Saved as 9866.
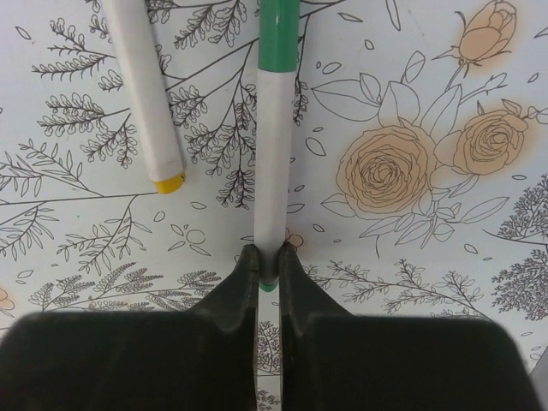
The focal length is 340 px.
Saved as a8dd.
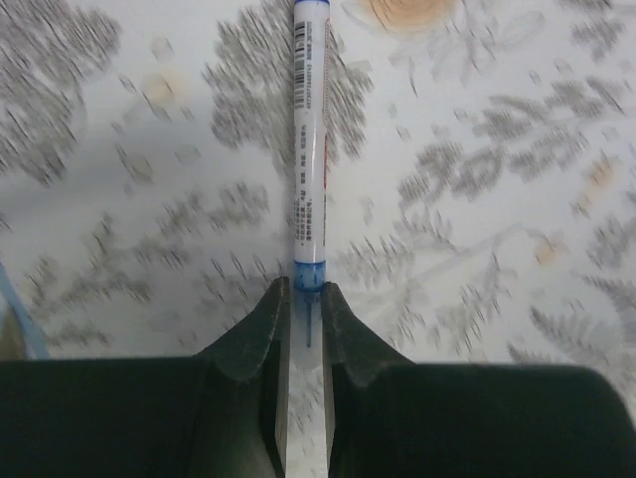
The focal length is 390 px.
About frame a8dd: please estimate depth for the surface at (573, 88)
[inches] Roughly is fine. 6 inches
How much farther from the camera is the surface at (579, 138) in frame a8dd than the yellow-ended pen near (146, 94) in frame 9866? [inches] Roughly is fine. 2 inches
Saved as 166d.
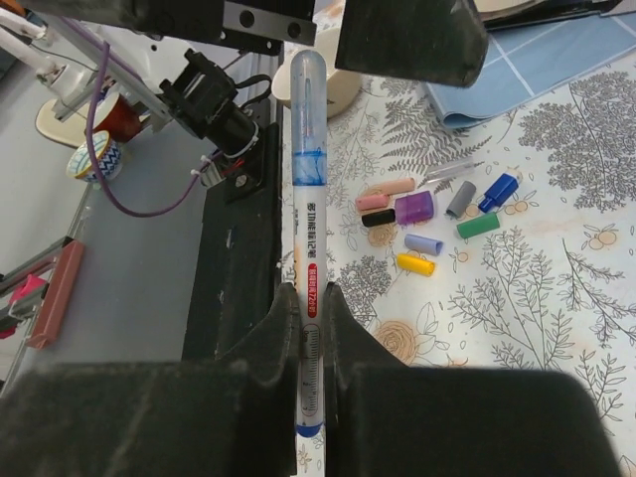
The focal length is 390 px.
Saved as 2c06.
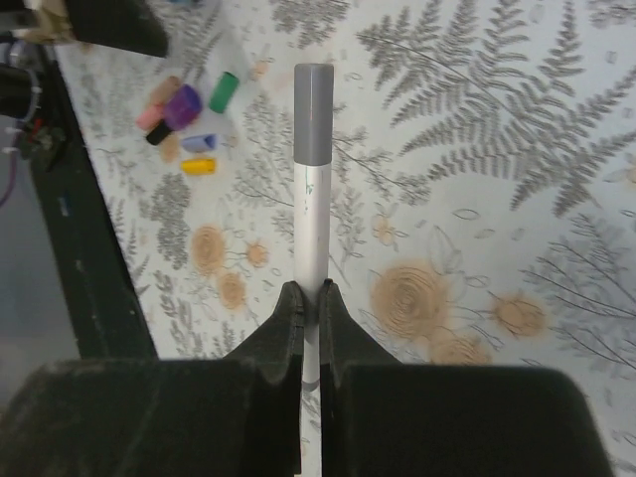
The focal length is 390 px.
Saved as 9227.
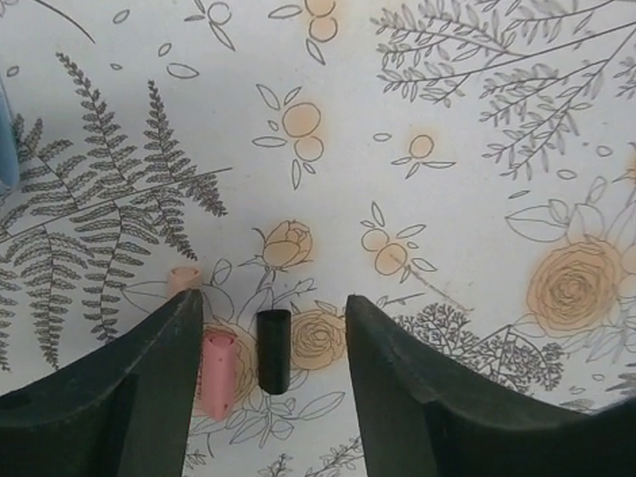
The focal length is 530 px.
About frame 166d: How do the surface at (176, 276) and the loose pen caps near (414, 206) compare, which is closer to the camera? the loose pen caps near (414, 206)
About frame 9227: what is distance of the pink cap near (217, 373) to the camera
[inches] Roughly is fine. 7 inches
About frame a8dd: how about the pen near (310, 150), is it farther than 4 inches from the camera yes
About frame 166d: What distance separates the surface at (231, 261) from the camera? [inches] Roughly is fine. 18 inches
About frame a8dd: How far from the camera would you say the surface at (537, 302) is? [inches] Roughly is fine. 7 inches
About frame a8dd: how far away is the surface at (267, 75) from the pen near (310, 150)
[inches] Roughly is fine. 1 inch
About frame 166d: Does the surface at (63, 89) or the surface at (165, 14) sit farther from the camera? the surface at (63, 89)
